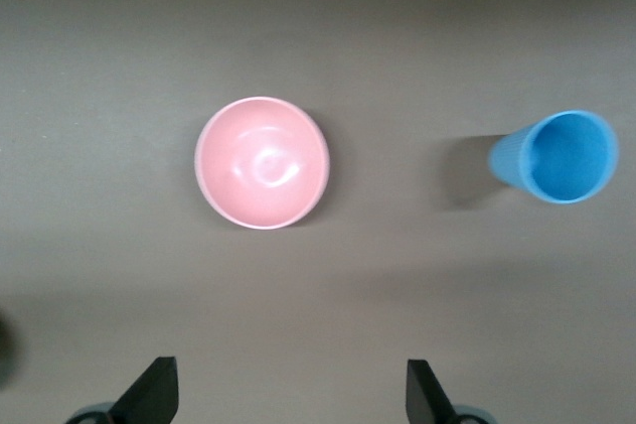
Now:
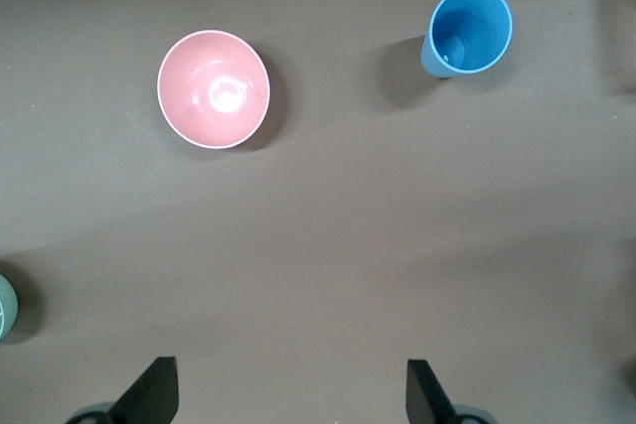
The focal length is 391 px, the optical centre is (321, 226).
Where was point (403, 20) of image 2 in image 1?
[476, 116]
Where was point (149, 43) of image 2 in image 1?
[192, 91]
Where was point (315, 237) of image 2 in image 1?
[342, 329]
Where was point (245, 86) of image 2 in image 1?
[296, 162]
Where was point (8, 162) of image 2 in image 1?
[2, 194]
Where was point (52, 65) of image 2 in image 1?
[75, 96]
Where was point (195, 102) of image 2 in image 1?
[236, 168]
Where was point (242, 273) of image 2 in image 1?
[253, 356]
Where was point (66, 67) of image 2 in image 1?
[91, 101]
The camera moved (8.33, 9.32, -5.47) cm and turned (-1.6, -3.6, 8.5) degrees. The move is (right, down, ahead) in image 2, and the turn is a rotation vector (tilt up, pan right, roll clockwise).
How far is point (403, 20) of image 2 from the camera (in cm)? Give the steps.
In image 1: (476, 116)
Lens distortion: small
Corrected for the turn = (476, 116) rotated by (1.6, 3.6, -8.5) degrees = (487, 77)
Parallax in x = 487 - 403 = 84 px
Pixels from centre = 487 - 321 = 166 px
Depth = (focal length * move right - pixels from centre * move ahead) / parallax = (391 * 8.33 - 166 * (-5.47)) / 84 = (3257.03 - (-908.02)) / 84 = 4165.05 / 84 = 49.6 cm
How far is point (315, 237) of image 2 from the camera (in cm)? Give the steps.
In image 1: (342, 329)
Lens distortion: small
Corrected for the turn = (342, 329) rotated by (1.6, 3.6, -8.5) degrees = (381, 312)
Parallax in y = 312 - 237 = 75 px
Pixels from centre = 312 - 226 = 86 px
Depth = (focal length * move down - pixels from centre * move ahead) / parallax = (391 * 9.32 - 86 * (-5.47)) / 75 = (3644.12 - (-470.42)) / 75 = 4114.54 / 75 = 54.9 cm
